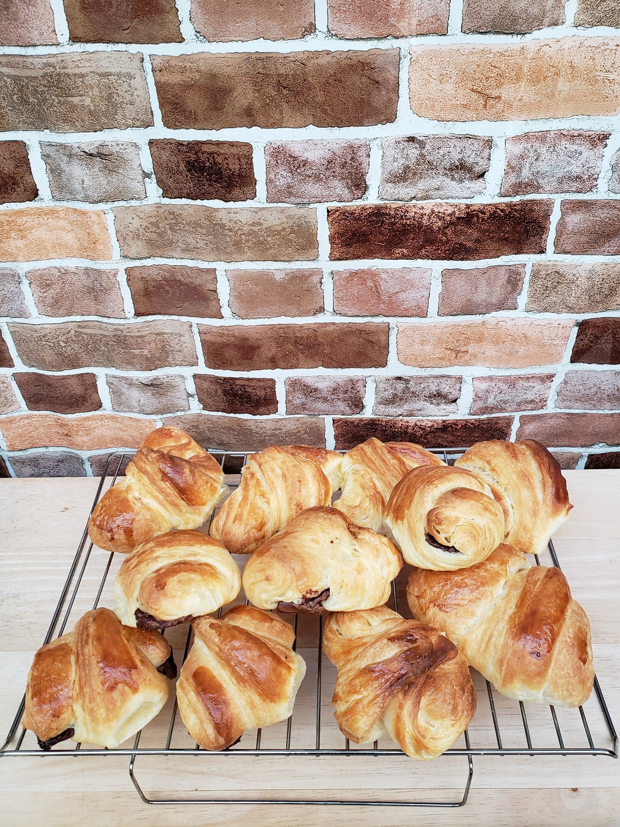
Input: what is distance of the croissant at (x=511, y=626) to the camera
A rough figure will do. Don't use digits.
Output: Five hundred twenty millimetres.
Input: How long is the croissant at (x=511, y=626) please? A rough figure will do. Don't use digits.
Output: One hundred thirty millimetres.
